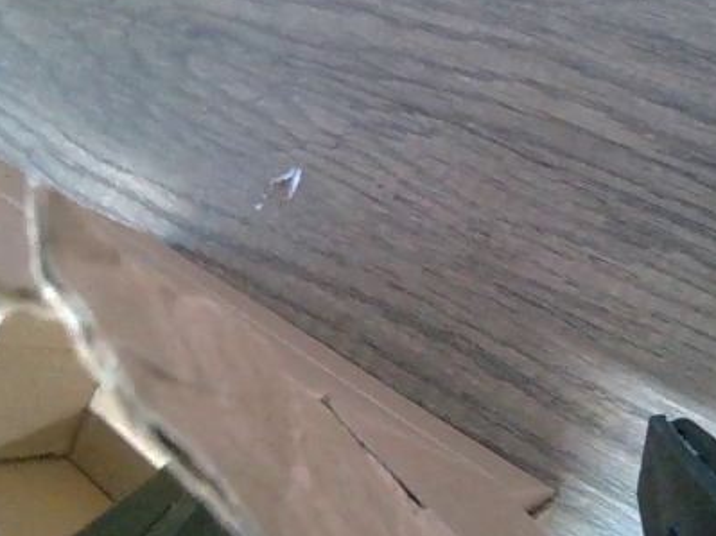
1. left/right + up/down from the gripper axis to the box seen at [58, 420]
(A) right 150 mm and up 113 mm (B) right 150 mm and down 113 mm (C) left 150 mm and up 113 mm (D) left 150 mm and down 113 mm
(D) left 150 mm and down 113 mm
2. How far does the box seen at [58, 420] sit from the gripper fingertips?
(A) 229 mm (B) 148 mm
(A) 229 mm
